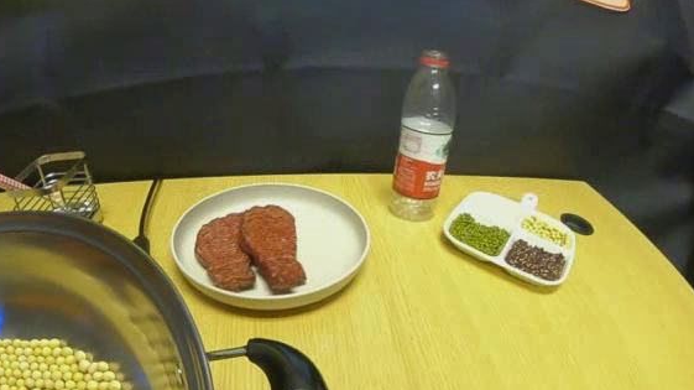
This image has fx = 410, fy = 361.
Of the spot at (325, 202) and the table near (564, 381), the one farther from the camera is the spot at (325, 202).
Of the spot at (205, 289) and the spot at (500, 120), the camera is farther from the spot at (500, 120).
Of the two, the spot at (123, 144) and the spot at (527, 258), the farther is the spot at (123, 144).
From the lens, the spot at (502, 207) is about 0.525 metres away.
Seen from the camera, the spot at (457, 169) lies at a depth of 0.641 metres.
